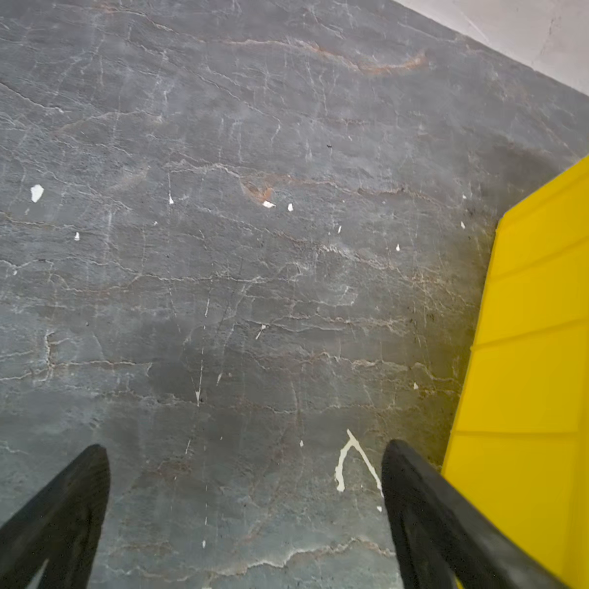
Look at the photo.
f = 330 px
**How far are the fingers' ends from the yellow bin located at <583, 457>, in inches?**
4.3 inches

